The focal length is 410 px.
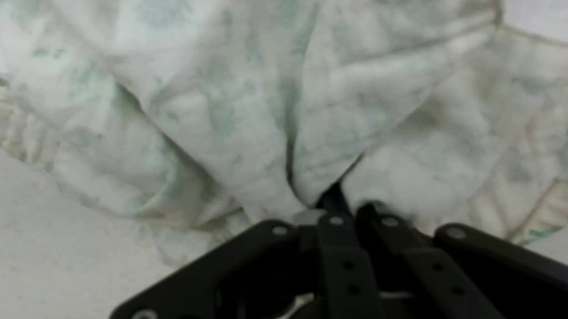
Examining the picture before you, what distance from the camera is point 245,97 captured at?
133 millimetres

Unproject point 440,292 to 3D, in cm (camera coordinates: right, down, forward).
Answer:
(3.4, 2.9, 9.0)

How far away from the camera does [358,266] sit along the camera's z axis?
9.8cm

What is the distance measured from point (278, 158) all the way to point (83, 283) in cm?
15.3

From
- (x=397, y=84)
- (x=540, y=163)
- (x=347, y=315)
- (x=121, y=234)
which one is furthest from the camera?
(x=121, y=234)

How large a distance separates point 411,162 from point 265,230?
0.190 ft

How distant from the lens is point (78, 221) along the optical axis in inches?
8.11

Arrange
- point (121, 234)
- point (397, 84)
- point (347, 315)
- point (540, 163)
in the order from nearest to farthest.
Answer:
point (347, 315)
point (397, 84)
point (540, 163)
point (121, 234)

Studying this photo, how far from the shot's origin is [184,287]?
0.094 meters

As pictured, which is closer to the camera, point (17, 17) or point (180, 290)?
point (180, 290)

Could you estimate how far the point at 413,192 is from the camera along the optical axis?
0.140 meters

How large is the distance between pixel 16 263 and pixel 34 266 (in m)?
0.011

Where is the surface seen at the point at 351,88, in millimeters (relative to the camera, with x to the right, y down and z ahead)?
(21, -23, 130)

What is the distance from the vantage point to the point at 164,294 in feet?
0.300

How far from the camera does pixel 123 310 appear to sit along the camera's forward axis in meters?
0.086

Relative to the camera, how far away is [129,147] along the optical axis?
0.454ft

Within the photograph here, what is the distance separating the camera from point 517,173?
162 millimetres

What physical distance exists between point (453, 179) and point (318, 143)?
4.9 cm

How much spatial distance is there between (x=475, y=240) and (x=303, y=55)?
0.254 ft

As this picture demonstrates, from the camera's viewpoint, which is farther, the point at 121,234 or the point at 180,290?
the point at 121,234

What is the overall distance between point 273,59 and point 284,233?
2.26 inches

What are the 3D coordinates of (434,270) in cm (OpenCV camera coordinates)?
(3.6, 2.7, 9.8)

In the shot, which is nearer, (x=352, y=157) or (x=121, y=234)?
(x=352, y=157)
